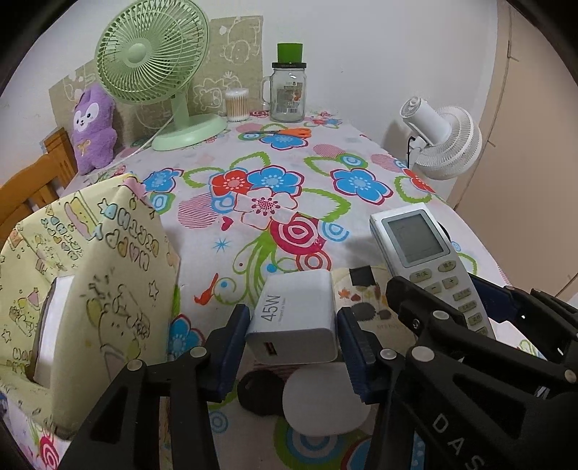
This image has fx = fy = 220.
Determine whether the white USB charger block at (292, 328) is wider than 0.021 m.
Yes
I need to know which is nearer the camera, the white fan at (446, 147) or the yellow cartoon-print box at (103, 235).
yellow cartoon-print box
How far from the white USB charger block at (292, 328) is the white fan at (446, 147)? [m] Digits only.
0.703
